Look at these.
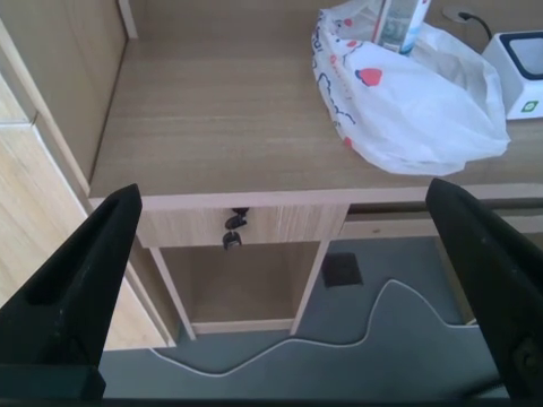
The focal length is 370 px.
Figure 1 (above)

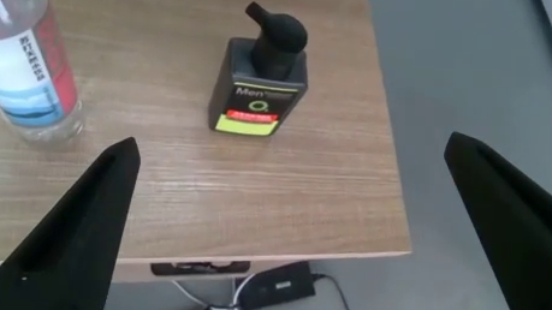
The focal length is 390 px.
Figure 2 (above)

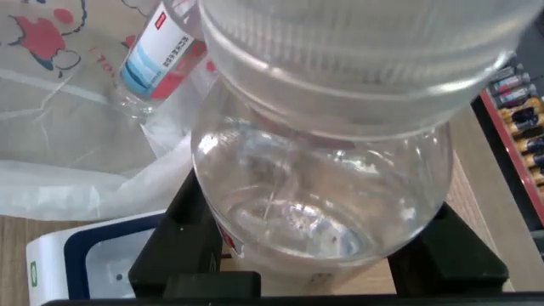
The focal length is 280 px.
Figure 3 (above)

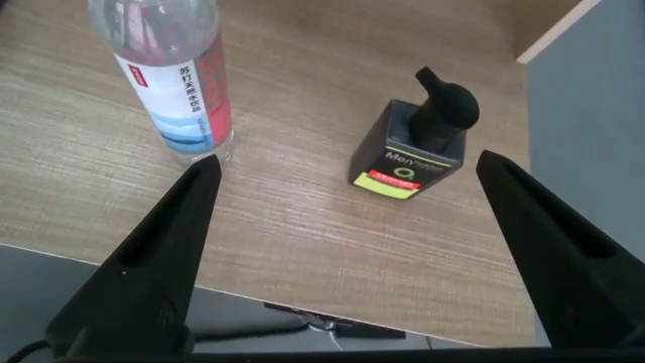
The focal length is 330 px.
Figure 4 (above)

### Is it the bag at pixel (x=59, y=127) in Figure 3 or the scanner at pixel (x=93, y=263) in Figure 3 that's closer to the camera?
The scanner.

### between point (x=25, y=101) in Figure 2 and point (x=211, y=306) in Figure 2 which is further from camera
Point (x=211, y=306) in Figure 2.

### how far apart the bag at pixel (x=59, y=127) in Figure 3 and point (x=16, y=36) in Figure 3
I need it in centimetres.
9.7 cm.

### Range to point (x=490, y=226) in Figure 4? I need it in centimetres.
33.3 cm.

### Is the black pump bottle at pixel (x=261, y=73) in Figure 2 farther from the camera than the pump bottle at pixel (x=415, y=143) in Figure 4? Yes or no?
Yes.

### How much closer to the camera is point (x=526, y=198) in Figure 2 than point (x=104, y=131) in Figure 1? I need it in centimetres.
39.2 cm.

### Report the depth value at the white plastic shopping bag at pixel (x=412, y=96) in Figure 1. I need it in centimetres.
40.8 cm.

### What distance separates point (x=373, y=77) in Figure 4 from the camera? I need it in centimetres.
36.6 cm.

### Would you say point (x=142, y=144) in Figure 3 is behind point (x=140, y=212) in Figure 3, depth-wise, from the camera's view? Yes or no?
Yes.

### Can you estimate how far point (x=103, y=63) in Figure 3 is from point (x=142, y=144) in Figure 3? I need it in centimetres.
10.4 cm.

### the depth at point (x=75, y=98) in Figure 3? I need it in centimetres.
28.4 cm.

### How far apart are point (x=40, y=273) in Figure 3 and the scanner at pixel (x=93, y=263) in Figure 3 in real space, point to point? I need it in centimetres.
3.4 cm.

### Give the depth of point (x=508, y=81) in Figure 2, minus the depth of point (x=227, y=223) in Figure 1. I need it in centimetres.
123.8 cm.

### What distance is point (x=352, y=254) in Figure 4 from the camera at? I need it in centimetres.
29.9 cm.

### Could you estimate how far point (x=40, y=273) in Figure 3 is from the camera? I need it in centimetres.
18.9 cm.

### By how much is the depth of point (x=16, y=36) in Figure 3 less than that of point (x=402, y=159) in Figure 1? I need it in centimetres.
17.8 cm.

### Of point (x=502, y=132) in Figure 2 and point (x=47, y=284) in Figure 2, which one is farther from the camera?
Point (x=502, y=132) in Figure 2.

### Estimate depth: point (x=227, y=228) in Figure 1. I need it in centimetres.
51.5 cm.

